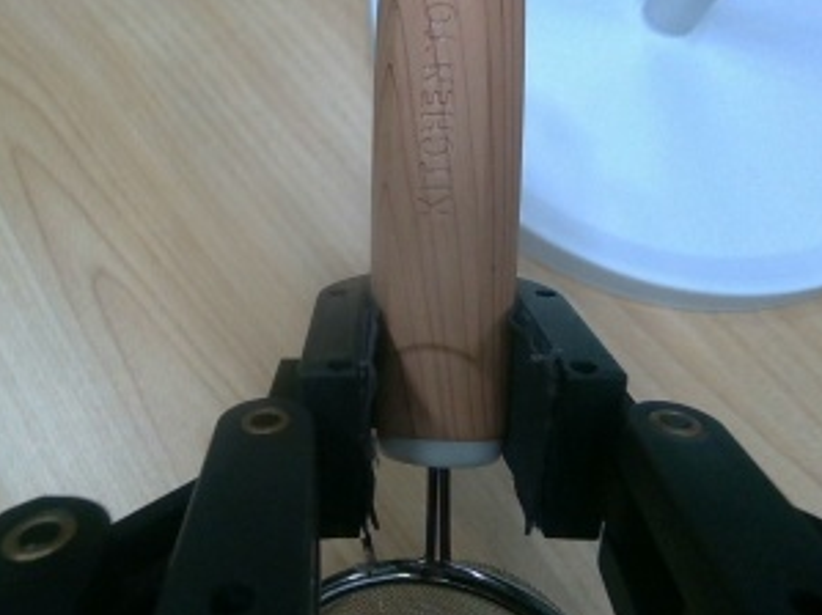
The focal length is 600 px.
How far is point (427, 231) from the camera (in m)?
0.090
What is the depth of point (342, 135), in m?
0.193
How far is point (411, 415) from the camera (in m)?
0.092
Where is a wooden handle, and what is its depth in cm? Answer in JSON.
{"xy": [446, 138], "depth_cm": 8.8}
